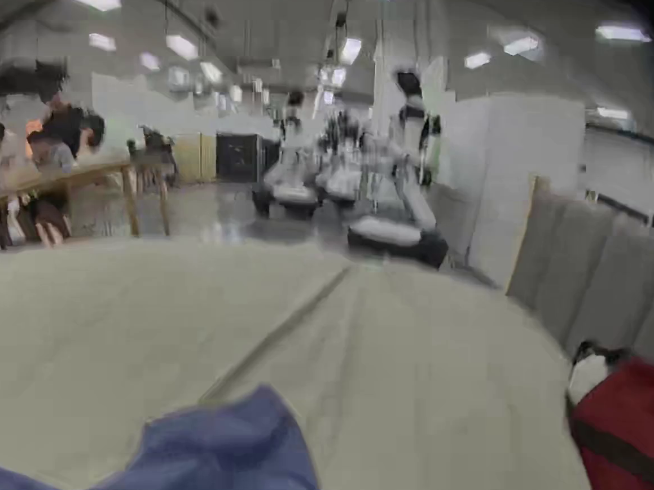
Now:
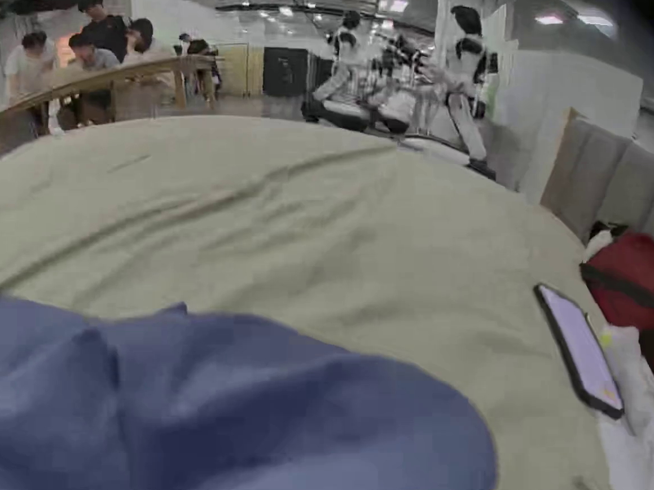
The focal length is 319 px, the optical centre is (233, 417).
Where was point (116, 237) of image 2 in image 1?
out of view
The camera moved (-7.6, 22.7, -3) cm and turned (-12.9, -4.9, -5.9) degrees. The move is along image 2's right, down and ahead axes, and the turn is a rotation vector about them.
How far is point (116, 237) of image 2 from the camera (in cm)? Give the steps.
In image 1: out of view, so can't triangulate
Estimated depth ~ 23.9 cm
